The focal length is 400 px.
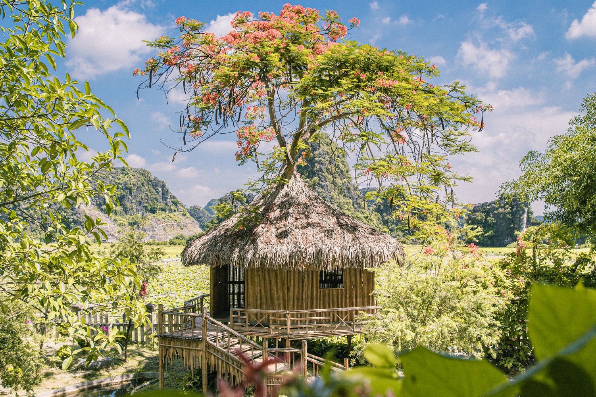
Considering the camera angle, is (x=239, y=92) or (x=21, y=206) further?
(x=239, y=92)

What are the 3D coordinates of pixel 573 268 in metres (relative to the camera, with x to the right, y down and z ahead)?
(6.29, 1.59, 8.79)

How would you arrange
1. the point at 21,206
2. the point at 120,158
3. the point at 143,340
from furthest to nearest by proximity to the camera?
the point at 143,340 > the point at 21,206 > the point at 120,158

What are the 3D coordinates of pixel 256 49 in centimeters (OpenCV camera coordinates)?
(-89, -326, 903)

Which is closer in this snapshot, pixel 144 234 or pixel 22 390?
pixel 22 390

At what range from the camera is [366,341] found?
8795 mm

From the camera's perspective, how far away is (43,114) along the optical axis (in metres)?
2.59

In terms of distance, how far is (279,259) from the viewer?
944 centimetres

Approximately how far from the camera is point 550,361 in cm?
26

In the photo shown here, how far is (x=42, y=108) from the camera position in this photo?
2.73 m

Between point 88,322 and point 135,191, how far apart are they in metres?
62.9

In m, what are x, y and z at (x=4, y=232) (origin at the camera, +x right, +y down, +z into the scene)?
(-1.82, 0.22, 2.60)

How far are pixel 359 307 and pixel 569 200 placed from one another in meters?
6.13

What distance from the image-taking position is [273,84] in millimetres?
9887

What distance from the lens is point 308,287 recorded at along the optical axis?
10348 mm

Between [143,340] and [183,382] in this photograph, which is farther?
[143,340]

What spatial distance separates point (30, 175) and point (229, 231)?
7.91 m

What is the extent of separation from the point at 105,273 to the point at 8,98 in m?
1.25

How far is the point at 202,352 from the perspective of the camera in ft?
28.6

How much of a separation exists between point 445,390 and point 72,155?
9.42ft

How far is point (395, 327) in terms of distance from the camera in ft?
20.8

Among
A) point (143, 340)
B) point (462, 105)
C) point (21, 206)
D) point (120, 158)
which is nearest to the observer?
point (120, 158)

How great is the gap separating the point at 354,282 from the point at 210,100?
19.3 feet
